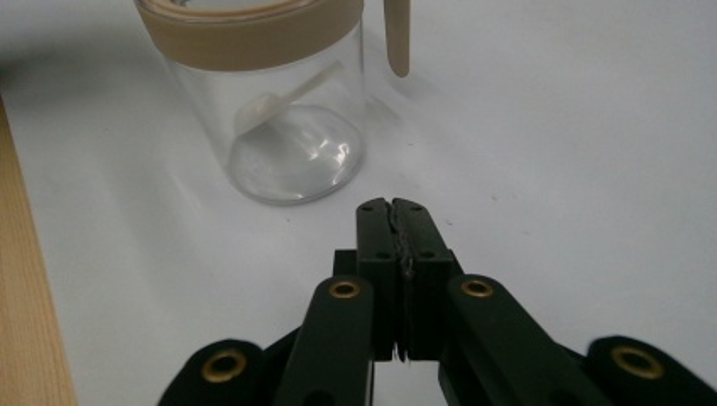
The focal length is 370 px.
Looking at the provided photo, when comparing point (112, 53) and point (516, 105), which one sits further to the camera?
point (112, 53)

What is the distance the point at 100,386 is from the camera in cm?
13.7

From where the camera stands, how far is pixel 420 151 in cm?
19.8

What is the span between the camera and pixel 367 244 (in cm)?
8.4

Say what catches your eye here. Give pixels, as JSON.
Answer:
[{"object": "jar", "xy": [279, 109]}]

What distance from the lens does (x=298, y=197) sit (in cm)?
18.1

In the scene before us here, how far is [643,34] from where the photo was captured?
0.822ft

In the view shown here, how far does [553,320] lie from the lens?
144 millimetres

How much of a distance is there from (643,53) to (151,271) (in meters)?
0.317

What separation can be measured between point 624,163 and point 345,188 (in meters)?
0.143

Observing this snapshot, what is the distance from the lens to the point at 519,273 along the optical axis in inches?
6.14

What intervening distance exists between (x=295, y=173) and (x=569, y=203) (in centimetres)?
13.1

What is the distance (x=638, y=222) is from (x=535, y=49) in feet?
0.453

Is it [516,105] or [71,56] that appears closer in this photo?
[516,105]

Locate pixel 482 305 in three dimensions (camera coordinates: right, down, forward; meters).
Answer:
(0.022, 0.018, 0.064)

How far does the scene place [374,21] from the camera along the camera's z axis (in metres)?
0.277

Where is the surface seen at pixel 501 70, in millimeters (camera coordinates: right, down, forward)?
(93, -86, 235)

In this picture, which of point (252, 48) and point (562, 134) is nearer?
point (252, 48)
